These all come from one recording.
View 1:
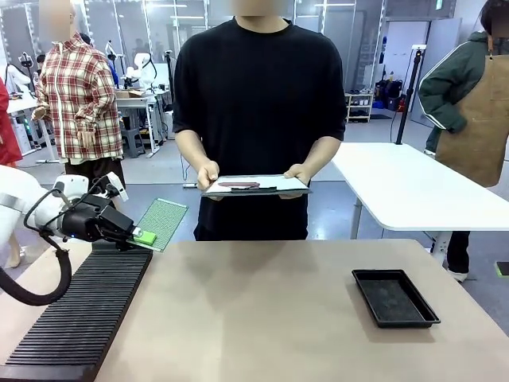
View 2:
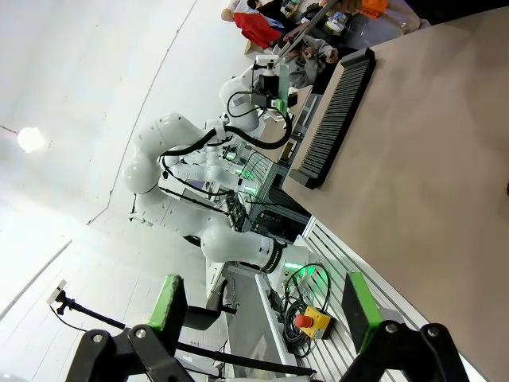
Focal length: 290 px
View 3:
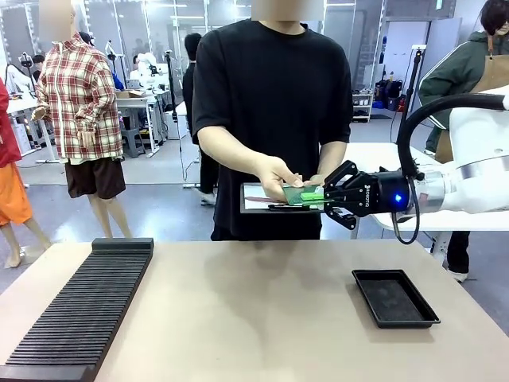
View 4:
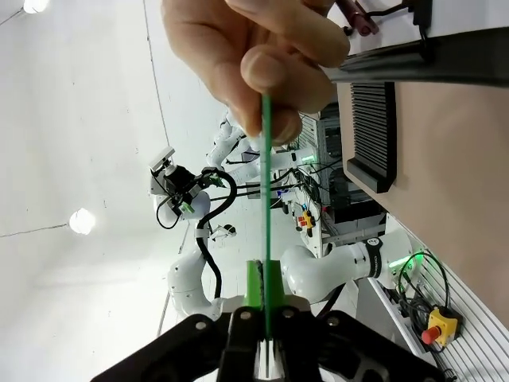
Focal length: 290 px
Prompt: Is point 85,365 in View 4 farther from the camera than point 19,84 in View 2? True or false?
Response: False

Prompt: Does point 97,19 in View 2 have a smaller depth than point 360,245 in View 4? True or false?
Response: False

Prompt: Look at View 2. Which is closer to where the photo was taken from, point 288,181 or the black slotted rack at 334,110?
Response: black slotted rack at 334,110

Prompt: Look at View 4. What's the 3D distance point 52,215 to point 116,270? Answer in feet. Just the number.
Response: 7.1

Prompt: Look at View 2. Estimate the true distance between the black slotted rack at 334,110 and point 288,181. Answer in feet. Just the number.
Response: 1.1

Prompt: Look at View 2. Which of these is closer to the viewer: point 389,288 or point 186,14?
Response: point 389,288

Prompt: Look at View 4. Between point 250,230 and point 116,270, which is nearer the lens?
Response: point 116,270

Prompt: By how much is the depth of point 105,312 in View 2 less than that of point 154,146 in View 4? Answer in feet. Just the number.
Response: 6.9

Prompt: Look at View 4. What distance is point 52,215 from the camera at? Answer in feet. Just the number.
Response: 16.0

